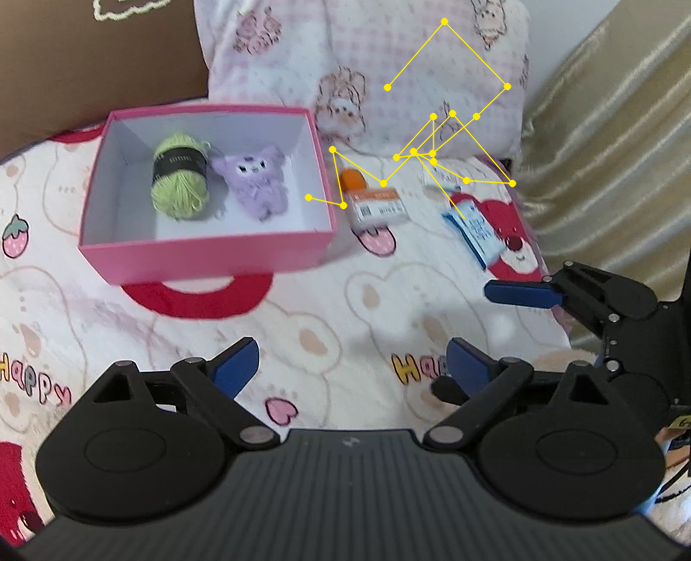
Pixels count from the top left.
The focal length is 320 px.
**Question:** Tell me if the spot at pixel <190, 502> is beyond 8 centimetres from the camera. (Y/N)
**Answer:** N

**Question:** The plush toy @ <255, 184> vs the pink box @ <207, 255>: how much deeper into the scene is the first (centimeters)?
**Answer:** 9.6

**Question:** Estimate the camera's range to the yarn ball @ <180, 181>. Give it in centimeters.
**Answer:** 35.0

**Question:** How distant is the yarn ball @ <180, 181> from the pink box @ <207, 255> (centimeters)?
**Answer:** 11.0

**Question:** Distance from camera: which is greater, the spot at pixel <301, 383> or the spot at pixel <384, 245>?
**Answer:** spot at pixel <384, 245>

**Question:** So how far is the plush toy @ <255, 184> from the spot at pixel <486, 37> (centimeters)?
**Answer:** 50.7

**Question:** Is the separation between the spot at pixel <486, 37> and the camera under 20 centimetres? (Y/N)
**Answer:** N

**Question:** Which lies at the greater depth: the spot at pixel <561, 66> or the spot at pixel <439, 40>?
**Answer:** spot at pixel <561, 66>

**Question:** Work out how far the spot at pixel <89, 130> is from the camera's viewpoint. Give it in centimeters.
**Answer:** 38.4

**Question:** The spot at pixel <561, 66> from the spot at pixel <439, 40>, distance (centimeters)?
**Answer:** 59.4

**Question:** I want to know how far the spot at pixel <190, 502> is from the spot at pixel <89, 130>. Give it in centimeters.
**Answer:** 61.2

